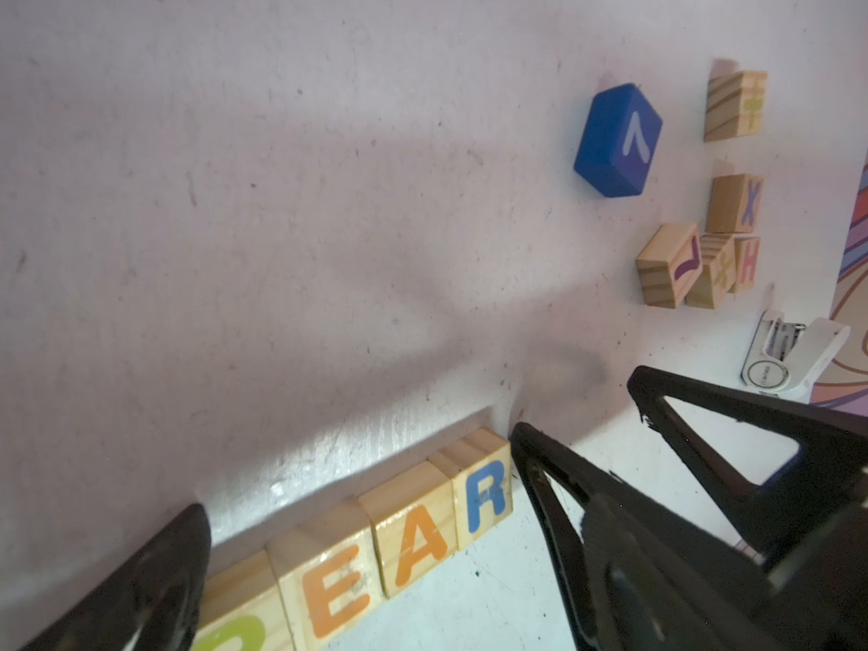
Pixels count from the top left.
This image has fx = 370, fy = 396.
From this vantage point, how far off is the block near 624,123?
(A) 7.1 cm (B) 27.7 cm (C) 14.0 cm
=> C
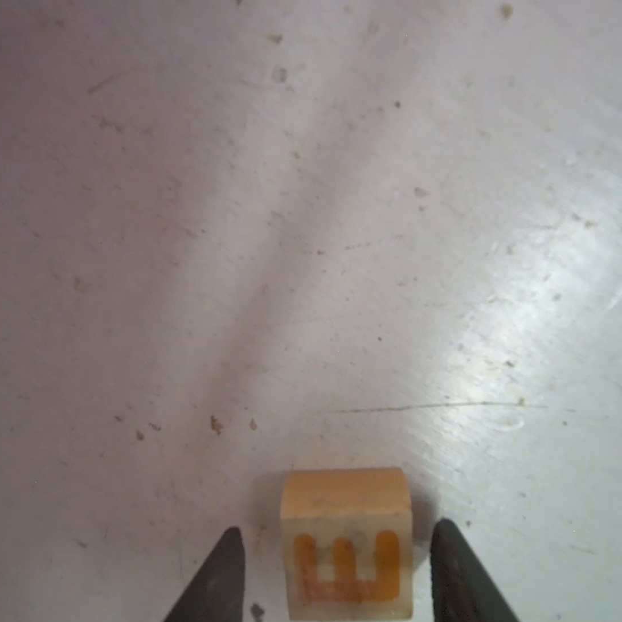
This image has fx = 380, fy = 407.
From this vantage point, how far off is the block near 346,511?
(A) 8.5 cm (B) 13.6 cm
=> A
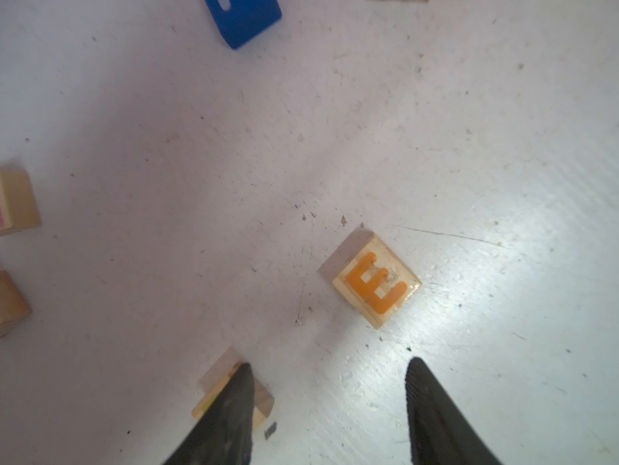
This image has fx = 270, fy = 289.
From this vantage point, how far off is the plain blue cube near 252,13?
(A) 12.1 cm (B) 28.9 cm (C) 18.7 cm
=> A
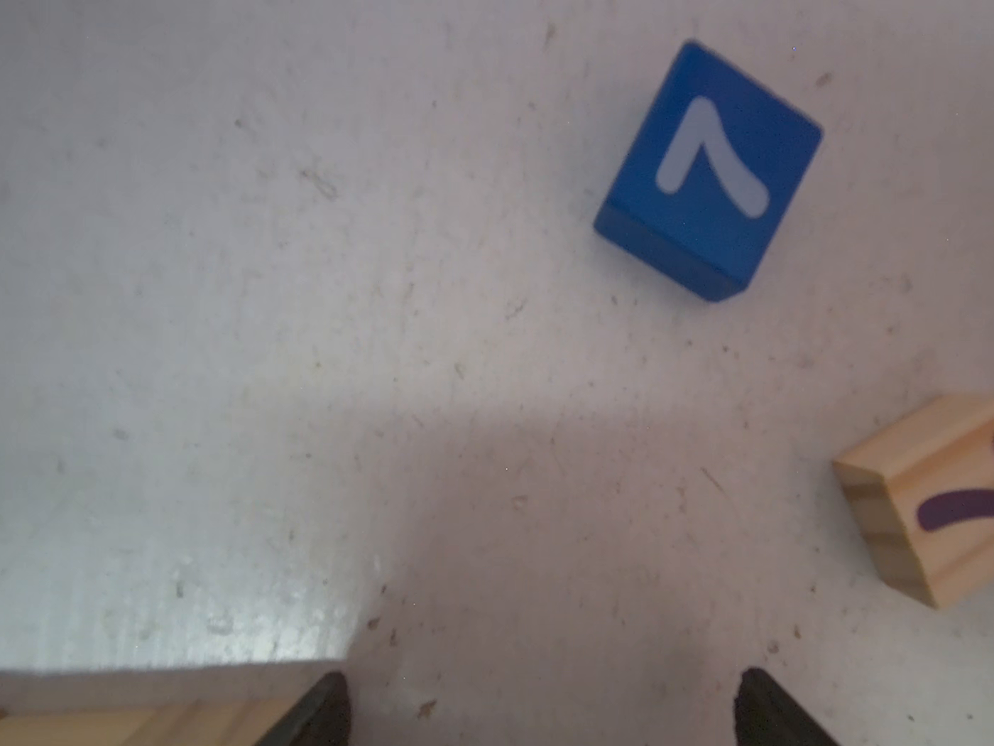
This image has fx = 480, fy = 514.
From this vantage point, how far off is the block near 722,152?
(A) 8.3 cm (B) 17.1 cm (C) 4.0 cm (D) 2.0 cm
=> A
